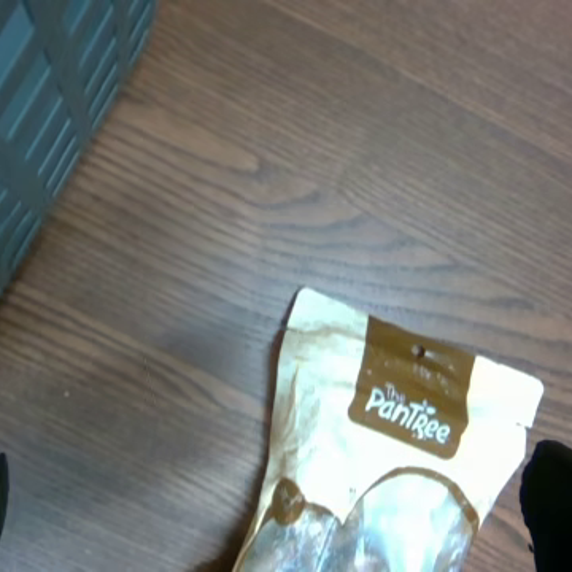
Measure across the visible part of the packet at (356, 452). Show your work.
True size ≈ 13.4 cm
Endpoints: (272, 430), (499, 490)
Apparent size = √((499 - 272)² + (490 - 430)²) = 235 px
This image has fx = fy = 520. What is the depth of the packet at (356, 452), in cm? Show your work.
Depth = focal length × true size / apparent size = 520 × 13.4 / 235 = 29.7 cm
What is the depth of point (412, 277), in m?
0.305
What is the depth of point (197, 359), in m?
0.287
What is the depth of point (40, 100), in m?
0.172
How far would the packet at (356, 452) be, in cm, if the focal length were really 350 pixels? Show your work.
Depth = focal length × true size / apparent size = 350 × 13.4 / 235 = 20.0 cm
